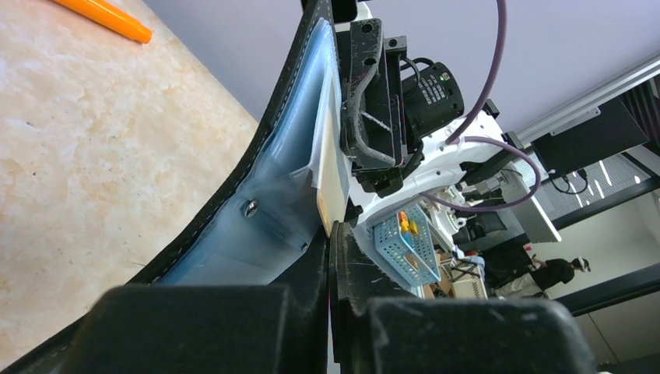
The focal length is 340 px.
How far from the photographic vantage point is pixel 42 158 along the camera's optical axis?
0.34 meters

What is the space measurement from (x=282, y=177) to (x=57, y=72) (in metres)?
0.44

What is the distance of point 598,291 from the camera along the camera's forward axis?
3.77 m

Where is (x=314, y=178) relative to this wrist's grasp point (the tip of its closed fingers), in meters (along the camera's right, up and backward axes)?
(-0.007, 0.023, 0.028)

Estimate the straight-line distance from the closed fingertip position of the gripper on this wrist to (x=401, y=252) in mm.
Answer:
769

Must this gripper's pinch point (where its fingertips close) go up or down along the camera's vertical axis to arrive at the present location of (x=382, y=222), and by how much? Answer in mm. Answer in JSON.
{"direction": "down", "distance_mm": 79}

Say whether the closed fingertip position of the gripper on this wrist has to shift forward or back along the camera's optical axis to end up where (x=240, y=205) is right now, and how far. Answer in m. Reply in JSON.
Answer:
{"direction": "back", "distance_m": 0.041}

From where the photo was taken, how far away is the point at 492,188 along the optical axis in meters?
1.03

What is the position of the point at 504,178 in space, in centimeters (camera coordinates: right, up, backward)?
(50.7, 2.5, -100.3)

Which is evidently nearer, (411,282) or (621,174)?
(411,282)

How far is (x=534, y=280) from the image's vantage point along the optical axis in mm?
4053

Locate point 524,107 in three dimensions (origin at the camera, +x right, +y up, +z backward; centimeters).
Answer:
(42.3, 17.7, -74.8)

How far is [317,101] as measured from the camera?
129mm

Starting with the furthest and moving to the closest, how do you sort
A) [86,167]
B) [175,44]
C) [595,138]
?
[595,138] → [175,44] → [86,167]

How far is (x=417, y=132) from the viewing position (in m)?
0.31

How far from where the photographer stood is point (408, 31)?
2.181 ft

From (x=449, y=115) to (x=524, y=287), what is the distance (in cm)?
456.3

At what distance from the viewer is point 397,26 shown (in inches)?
26.00

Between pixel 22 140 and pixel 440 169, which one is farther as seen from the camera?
pixel 440 169

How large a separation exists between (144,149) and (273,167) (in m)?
0.41

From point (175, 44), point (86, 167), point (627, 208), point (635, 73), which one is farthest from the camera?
point (627, 208)

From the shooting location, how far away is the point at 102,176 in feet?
1.24

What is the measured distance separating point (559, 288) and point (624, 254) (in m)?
0.83

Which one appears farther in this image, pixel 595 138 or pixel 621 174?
pixel 621 174

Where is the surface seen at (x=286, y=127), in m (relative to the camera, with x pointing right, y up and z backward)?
(-0.017, 0.020, -0.114)

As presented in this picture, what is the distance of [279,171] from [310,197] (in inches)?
0.73

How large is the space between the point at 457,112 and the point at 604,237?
16.367 ft
